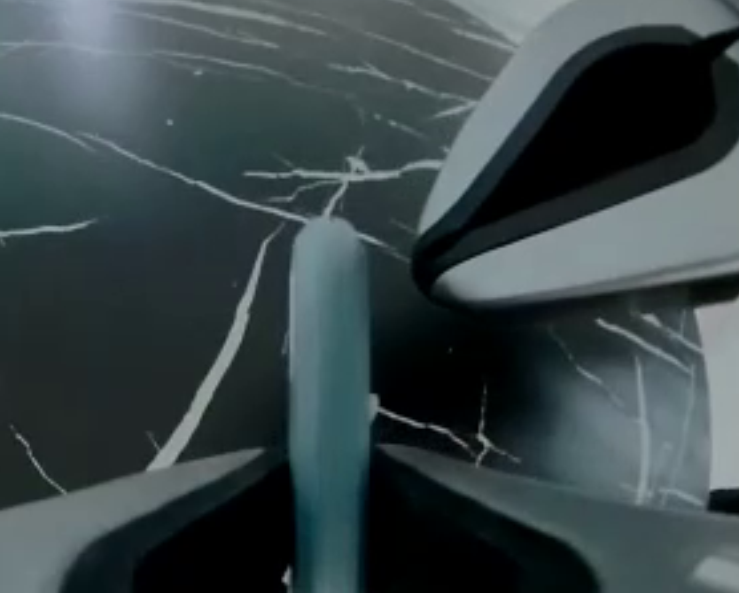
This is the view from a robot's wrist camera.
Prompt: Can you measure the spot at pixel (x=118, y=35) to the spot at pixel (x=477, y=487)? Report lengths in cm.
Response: 34

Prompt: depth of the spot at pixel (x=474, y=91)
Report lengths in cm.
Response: 28

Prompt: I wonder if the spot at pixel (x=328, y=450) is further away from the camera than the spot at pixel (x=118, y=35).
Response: no

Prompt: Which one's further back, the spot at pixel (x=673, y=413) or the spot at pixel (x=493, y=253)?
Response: spot at pixel (x=673, y=413)

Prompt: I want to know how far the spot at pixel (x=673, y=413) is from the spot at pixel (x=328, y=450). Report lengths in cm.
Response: 19

